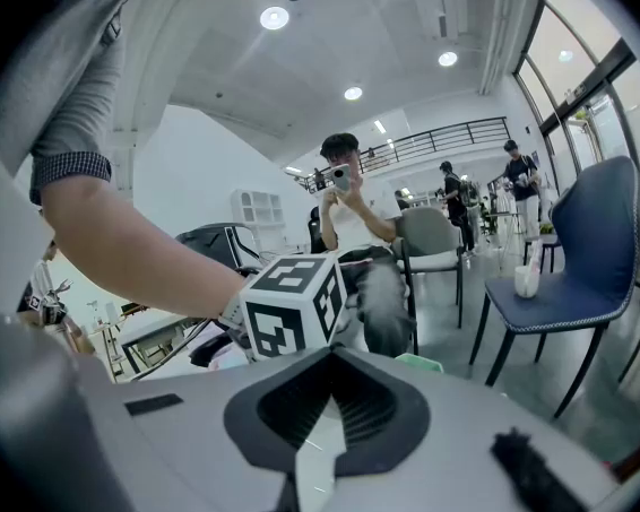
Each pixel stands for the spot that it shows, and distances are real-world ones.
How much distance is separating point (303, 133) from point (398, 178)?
12.066 feet

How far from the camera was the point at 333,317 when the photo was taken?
0.145 metres

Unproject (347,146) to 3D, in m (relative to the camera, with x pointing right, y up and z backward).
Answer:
(0.129, 0.547, -0.759)

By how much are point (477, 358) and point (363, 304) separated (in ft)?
2.503

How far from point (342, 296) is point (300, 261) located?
0.183ft

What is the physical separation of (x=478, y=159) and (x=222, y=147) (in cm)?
650.4

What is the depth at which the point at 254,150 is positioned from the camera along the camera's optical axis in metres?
3.245

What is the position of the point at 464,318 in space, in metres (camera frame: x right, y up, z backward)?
(1.009, -0.437, -0.914)

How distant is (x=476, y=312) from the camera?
910 mm

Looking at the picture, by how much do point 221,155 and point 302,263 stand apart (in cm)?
346.7

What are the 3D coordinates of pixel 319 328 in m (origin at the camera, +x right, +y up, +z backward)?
(-0.001, -0.054, -0.120)

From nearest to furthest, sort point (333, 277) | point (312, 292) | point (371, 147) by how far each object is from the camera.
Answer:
point (312, 292) → point (333, 277) → point (371, 147)

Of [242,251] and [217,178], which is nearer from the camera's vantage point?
[242,251]

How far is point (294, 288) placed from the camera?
122 mm

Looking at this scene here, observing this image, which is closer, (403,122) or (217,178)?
(217,178)

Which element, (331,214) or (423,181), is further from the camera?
(423,181)

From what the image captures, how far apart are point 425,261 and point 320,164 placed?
669.1 centimetres

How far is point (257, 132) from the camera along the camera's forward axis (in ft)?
16.773

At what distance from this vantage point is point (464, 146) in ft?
11.516

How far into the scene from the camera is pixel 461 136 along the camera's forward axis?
3451mm

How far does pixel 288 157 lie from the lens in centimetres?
609.7

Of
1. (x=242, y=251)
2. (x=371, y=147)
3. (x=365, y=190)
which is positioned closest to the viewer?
(x=365, y=190)

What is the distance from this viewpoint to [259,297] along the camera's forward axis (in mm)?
122
